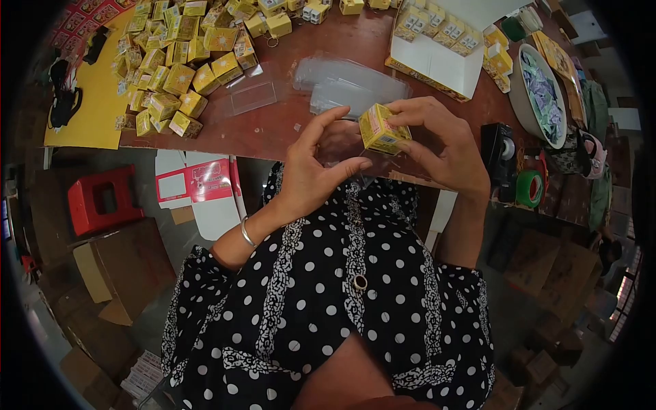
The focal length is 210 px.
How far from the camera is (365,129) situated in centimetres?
23.7

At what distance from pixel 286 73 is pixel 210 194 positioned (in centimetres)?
63.8

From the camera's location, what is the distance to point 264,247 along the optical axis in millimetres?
241

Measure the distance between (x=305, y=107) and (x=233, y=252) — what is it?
28.3 centimetres

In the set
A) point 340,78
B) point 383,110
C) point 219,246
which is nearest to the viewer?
point 383,110

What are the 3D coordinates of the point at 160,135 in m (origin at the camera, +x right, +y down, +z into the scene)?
(-0.365, -0.135, 0.343)

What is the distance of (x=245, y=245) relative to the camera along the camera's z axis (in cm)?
29.8

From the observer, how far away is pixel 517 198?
0.429 meters

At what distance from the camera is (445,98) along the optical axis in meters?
0.376

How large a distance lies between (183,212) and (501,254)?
194.1 centimetres

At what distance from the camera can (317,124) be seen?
231mm

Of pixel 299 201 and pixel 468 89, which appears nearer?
pixel 299 201

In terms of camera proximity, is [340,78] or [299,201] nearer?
[299,201]

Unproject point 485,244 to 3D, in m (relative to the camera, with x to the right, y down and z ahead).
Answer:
(1.033, 0.308, 1.062)

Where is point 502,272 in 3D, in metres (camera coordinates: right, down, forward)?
(1.362, 0.578, 1.132)

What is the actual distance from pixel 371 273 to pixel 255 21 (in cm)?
47.7

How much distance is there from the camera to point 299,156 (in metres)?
0.234

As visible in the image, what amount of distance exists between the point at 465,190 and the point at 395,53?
13.06 inches

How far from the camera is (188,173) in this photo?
75.5cm

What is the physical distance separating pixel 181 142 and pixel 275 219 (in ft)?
0.940

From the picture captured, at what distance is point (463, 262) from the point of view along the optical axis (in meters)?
0.300

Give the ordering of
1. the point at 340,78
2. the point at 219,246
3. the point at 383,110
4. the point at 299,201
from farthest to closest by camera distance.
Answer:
the point at 340,78 > the point at 219,246 > the point at 299,201 > the point at 383,110

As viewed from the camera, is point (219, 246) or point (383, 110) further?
point (219, 246)
